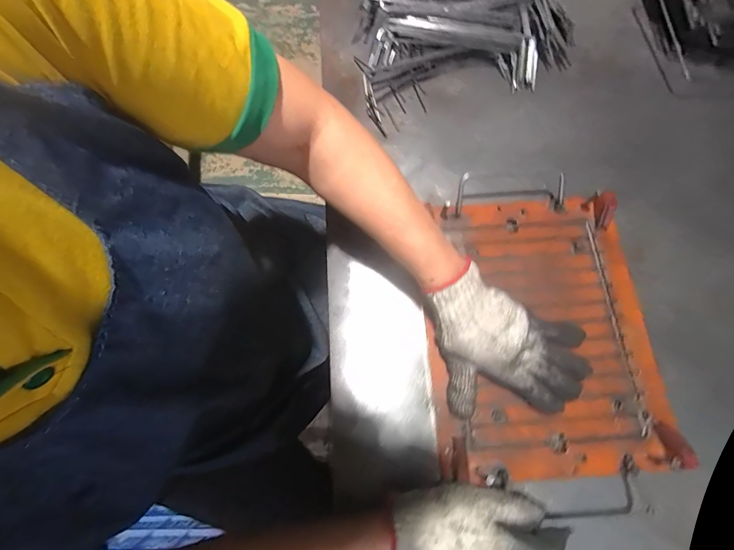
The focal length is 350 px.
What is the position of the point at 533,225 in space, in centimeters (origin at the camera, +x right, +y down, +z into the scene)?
(20.4, -6.0, 42.9)

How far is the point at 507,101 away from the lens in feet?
1.67

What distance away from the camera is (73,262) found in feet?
0.56

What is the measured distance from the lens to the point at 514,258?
41.5 cm

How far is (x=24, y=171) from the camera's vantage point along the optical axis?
14.9 cm

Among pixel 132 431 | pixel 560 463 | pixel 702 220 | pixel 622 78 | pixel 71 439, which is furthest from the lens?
pixel 622 78

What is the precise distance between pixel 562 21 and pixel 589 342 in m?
0.45

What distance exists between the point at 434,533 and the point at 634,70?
2.213ft

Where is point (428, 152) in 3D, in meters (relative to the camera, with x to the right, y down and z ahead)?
(0.082, -0.165, 0.470)

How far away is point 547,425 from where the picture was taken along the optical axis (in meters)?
0.36

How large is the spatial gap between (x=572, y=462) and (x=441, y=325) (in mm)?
195

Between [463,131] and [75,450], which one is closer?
[75,450]

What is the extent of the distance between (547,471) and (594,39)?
0.64 m

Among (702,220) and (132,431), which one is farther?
(702,220)

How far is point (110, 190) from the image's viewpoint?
0.18m

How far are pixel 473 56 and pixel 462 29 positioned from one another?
0.04 m

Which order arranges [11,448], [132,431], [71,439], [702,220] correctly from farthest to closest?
[702,220] > [132,431] > [71,439] > [11,448]

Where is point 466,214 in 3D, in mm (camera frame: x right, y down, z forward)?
(124, -75, 437)

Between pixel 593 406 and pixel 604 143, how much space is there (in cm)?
34.5

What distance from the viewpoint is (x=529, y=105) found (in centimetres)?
50.5

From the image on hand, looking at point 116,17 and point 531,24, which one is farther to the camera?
point 531,24

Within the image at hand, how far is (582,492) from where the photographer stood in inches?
13.79

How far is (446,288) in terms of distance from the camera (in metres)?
0.33
